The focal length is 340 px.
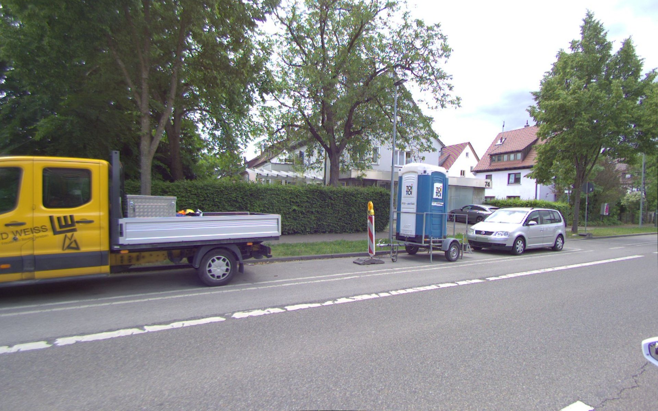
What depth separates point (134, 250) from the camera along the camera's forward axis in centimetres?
604

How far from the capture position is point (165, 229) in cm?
578

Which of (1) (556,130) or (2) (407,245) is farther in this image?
(1) (556,130)

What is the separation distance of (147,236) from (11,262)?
1749 millimetres

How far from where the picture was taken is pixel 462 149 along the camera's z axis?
57663 millimetres

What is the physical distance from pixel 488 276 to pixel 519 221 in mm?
5310

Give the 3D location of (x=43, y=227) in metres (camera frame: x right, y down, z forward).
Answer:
(-4.35, 0.29, 5.08)

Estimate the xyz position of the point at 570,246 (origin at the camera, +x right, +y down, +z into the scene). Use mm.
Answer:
(9597, 1479, 13545)

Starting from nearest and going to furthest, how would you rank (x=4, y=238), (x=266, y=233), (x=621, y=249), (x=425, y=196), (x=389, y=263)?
(x=4, y=238)
(x=266, y=233)
(x=389, y=263)
(x=425, y=196)
(x=621, y=249)

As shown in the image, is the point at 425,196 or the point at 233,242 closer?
the point at 233,242

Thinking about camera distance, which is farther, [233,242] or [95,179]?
[233,242]

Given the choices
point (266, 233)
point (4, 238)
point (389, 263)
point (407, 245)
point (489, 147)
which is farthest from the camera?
point (489, 147)

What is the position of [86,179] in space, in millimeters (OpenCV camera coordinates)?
(-3864, -425, 5321)

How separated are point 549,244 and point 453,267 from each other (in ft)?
22.5

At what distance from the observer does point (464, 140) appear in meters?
57.8

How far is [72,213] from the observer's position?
520 centimetres

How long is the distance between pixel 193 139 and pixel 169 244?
15.7 meters

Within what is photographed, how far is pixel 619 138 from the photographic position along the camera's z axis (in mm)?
19356

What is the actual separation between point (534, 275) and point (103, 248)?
340 inches

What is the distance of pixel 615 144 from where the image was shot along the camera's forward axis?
1706 centimetres

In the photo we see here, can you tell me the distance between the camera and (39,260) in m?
5.03

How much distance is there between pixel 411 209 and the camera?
32.3ft

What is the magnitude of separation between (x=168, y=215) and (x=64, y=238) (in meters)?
1.48
